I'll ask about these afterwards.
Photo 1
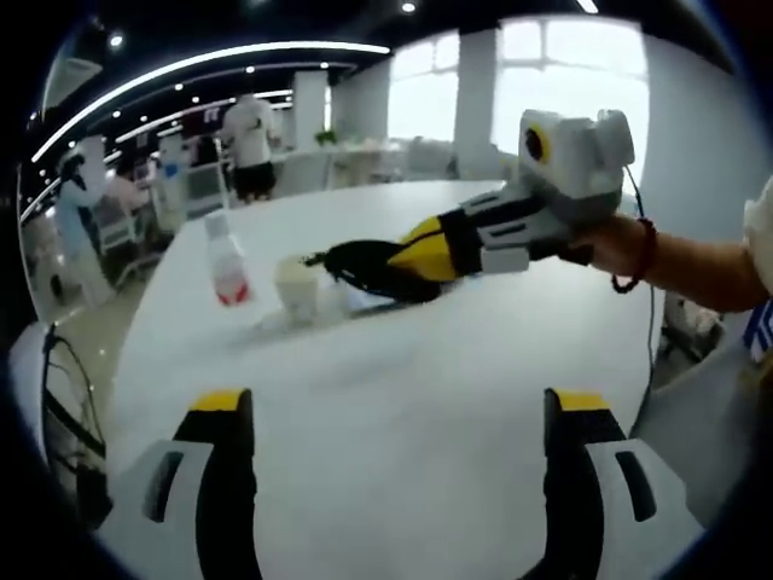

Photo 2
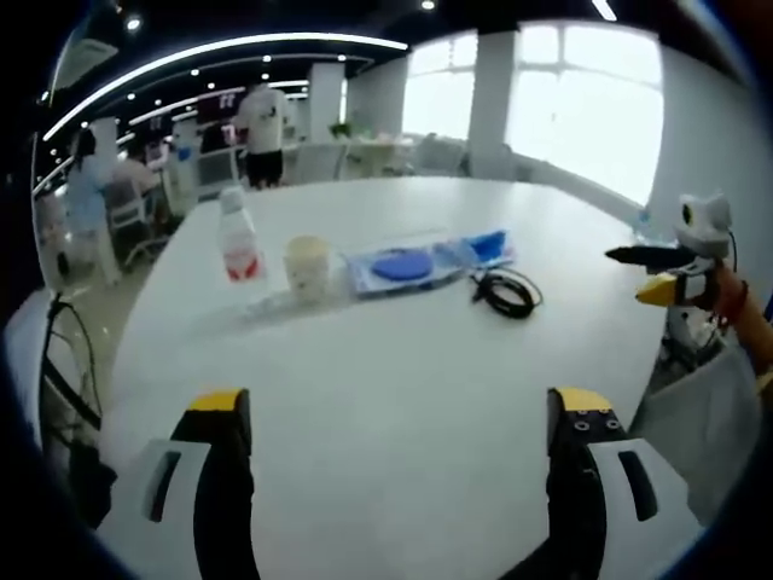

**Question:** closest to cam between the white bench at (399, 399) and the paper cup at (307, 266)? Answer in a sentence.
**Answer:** When the white bench at (399, 399) and the paper cup at (307, 266) are compared by distance to the camera, the closer is the white bench.

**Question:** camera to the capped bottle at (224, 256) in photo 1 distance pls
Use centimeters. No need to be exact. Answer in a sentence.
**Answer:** The camera sees the capped bottle at (224, 256) in photo 1 at a depth of 24 cm.

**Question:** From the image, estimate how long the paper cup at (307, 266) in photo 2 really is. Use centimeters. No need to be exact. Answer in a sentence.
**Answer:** From one end to the other, the paper cup at (307, 266) in photo 2 is roughly 9 cm.

